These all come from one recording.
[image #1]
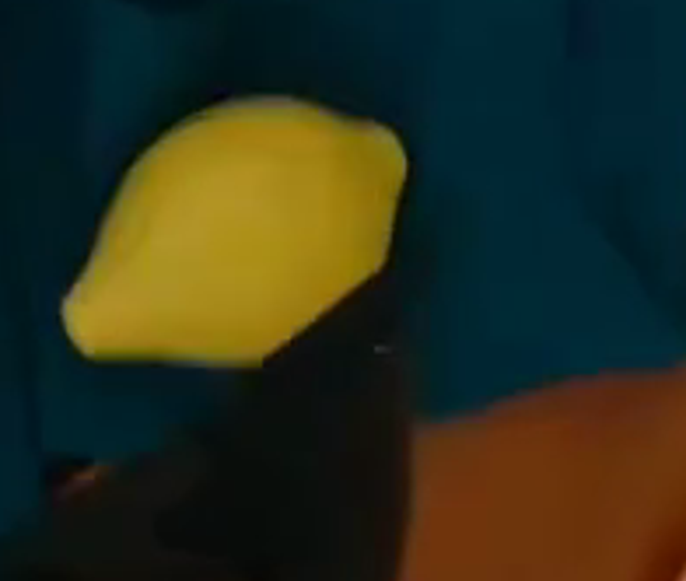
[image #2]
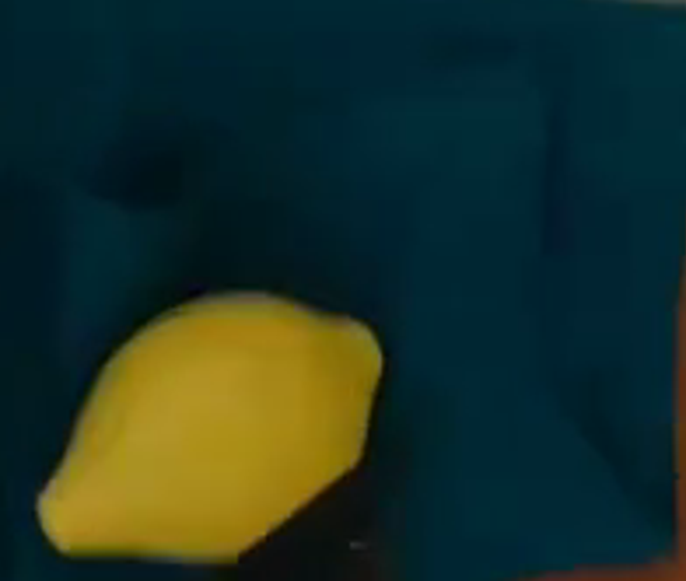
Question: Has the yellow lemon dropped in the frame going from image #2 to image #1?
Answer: no

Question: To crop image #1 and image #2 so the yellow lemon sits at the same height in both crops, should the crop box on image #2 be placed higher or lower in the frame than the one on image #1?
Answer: lower

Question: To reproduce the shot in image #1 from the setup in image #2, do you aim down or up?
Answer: down

